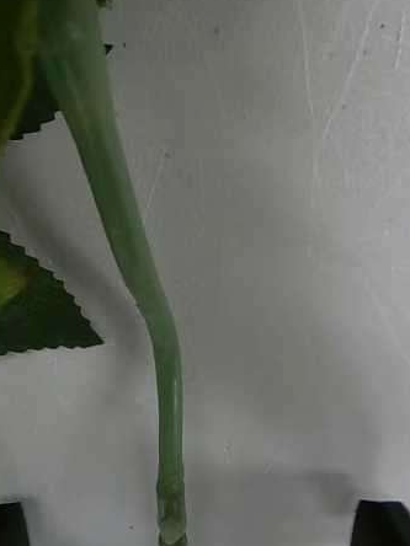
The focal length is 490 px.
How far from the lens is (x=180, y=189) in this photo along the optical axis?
8.4cm

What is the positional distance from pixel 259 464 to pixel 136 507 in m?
0.029

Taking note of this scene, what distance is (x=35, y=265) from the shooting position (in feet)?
0.279

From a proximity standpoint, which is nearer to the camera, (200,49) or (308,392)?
(200,49)

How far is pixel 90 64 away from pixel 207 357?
0.184 ft

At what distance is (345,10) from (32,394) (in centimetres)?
8.9

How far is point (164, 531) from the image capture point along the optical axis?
0.350ft

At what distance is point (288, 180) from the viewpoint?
8.5cm

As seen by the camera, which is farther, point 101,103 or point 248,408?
point 248,408

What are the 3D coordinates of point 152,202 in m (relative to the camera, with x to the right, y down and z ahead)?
(-0.009, -0.012, 0.085)

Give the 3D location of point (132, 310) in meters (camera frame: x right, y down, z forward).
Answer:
(-0.014, 0.007, 0.090)

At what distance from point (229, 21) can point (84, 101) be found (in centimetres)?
2.6

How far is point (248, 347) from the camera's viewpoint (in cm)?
9.5

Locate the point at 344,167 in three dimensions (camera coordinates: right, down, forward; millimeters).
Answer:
(24, -18, 85)

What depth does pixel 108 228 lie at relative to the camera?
0.085 m

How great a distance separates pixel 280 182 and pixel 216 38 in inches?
1.01

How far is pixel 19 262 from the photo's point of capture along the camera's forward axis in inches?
3.34

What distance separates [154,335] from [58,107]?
0.144 feet

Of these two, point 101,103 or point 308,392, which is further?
point 308,392

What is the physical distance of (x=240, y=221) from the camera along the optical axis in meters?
0.087

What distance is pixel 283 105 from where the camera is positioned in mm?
81
